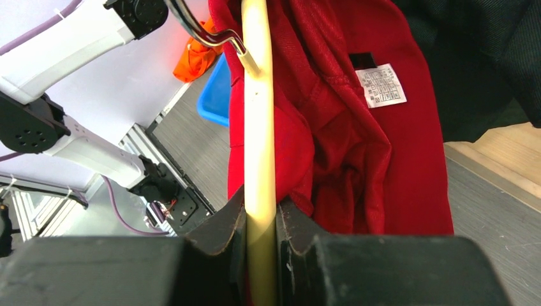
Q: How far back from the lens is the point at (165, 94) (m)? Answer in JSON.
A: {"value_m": 0.926}
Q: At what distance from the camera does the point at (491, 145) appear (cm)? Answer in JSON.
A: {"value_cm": 46.6}
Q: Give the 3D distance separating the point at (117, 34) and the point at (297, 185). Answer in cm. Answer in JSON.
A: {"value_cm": 39.4}
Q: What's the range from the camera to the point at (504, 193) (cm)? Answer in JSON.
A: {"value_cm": 44.2}
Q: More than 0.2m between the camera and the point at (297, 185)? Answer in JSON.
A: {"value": false}
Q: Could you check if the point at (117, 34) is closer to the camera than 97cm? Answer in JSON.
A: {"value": true}
